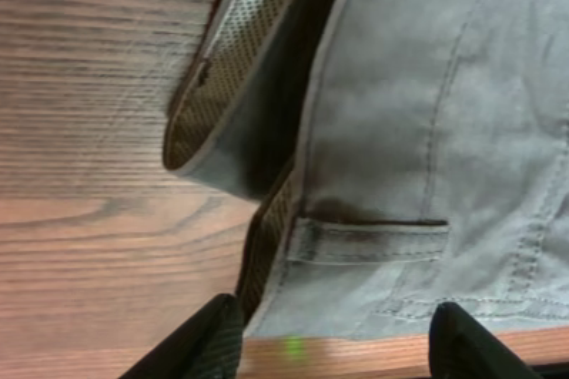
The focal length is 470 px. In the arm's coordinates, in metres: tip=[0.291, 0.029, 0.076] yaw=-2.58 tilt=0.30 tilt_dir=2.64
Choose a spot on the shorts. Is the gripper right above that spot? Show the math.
Shorts: pixel (525, 111)
Where the gripper would land: (312, 168)
Error right in the picture: about 0.072 m
Error up in the picture: about 0.000 m
Picture right, in the arm's axes = (cos(yaw), sin(yaw)) = (cos(-2.58), sin(-2.58)) = (-0.846, -0.533)
Picture up, in the arm's axes = (-sin(yaw), cos(yaw)) = (0.533, -0.846)
Move = error right * picture right + error up * picture up = 0.072 * (-0.846, -0.533) + 0.000 * (0.533, -0.846) = (-0.061, -0.038) m
Goal = tip + move = (0.291, 0.029) + (-0.061, -0.038) = (0.230, -0.009) m
Distance to move = sqrt((-0.061)^2 + (-0.038)^2) = 0.072 m
Lined up (within 0.02 m)? 0.072 >= 0.02, so no
